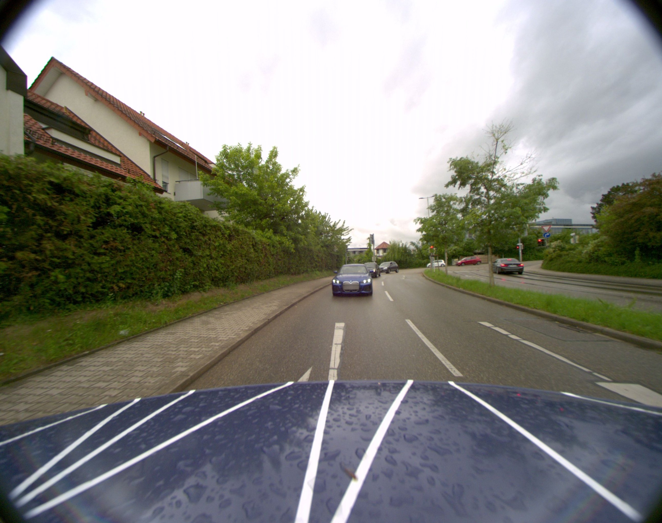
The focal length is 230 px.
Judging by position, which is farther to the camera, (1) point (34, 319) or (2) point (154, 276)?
(2) point (154, 276)

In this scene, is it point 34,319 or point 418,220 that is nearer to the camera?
point 34,319

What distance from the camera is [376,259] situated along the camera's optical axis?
48974 millimetres

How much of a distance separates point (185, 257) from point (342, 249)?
2206cm

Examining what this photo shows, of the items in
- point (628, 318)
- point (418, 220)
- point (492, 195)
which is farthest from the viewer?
point (418, 220)

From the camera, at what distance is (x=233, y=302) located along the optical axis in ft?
28.8

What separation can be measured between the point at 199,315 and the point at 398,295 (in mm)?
8076

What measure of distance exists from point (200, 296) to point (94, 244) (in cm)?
369

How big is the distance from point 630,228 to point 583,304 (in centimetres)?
1389

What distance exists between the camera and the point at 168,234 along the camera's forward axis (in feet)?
21.0

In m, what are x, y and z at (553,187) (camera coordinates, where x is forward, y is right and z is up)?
(8.72, 8.29, 2.86)

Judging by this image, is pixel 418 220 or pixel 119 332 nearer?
pixel 119 332

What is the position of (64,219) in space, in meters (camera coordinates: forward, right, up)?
(4.07, -4.68, 0.77)

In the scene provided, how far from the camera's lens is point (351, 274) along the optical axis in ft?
37.8

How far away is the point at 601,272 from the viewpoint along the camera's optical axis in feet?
51.9

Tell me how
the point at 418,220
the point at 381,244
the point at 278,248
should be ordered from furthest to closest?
1. the point at 381,244
2. the point at 418,220
3. the point at 278,248

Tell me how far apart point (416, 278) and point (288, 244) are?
10.9m

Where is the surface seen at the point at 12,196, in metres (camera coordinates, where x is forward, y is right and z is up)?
(3.55, -4.88, 1.03)

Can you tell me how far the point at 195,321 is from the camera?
6.41 meters

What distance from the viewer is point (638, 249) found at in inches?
557

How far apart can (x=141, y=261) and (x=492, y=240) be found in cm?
1175

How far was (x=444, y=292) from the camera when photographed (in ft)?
37.6

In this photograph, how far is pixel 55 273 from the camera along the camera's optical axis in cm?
414
